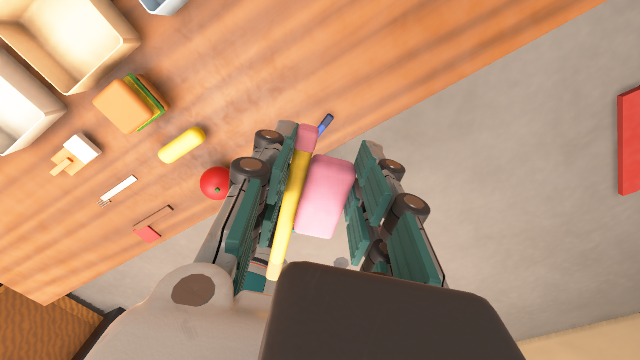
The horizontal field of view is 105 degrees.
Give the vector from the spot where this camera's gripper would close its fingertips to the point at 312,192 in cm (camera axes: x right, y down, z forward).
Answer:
(-0.6, 0.9, 0.8)

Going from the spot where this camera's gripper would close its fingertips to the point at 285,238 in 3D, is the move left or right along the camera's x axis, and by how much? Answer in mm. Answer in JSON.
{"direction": "left", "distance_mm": 27}

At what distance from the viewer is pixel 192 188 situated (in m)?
0.569

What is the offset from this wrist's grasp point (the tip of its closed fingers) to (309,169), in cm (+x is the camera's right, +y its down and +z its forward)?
(-0.8, -0.6, 0.4)

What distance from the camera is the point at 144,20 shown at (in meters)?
0.403

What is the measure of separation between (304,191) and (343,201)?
0.086 ft

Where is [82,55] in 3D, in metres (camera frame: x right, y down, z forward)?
(-0.412, -0.216, 0.429)

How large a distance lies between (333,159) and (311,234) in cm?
5.7

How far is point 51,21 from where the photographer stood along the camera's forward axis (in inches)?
15.91

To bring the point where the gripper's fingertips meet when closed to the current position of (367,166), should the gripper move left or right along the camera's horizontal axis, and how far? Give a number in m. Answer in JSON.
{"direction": "right", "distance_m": 0.025}

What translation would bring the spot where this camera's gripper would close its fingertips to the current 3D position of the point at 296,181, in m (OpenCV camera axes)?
(-0.017, 0.002, 0.013)

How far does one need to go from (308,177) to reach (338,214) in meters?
0.034

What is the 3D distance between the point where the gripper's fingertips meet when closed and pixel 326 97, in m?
0.345

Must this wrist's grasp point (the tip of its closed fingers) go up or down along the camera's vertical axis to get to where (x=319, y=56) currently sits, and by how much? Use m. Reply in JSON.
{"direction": "up", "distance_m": 0.211}

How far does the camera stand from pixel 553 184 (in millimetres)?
1437

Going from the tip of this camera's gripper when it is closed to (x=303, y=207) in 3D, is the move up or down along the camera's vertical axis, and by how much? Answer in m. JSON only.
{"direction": "down", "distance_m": 0.019}

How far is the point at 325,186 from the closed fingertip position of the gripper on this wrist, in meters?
0.008

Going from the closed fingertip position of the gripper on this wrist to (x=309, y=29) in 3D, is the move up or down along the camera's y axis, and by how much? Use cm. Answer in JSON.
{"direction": "up", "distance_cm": 24.6}

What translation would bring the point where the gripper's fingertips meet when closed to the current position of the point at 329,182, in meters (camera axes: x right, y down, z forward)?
(0.005, 0.002, 0.004)

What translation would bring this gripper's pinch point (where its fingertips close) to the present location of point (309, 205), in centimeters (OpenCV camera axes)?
(-0.8, 1.8, 1.3)
